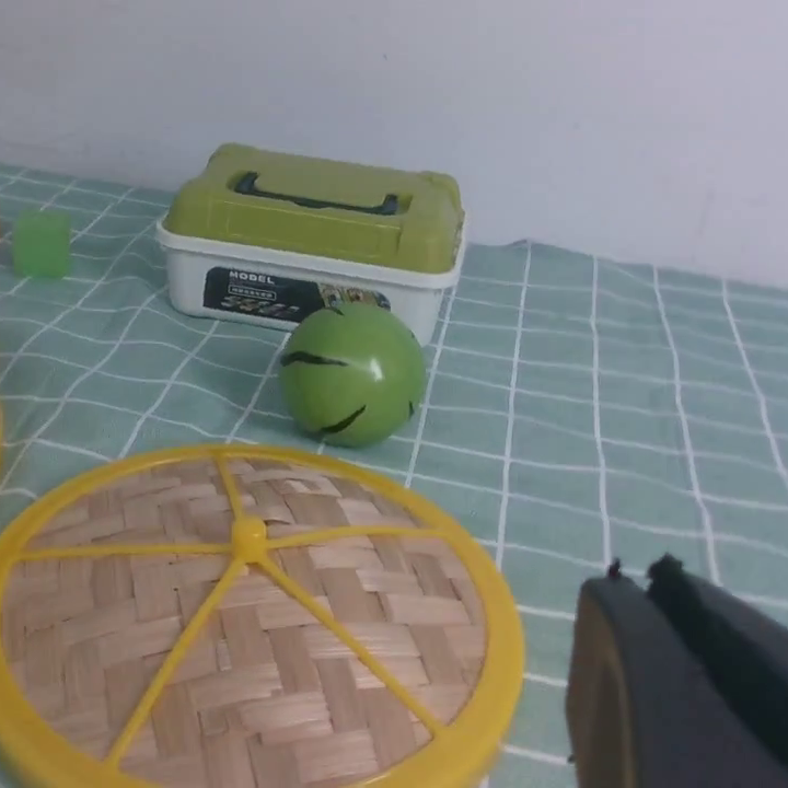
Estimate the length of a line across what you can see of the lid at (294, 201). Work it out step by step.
Real size ~ 17.8 cm
Edges: (185, 184), (461, 228)
Size in the image = sqrt((461 - 185)**2 + (228 - 184)**2) = 279 px
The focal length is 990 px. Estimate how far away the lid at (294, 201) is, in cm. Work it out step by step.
Distance = focal length * real size / size in the image = 990 * 17.8 / 279 = 63.2 cm
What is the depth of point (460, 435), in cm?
54.9
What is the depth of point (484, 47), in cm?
73.4
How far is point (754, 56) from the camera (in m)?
0.686
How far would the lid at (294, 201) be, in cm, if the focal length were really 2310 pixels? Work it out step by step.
Distance = focal length * real size / size in the image = 2310 * 17.8 / 279 = 147.4 cm
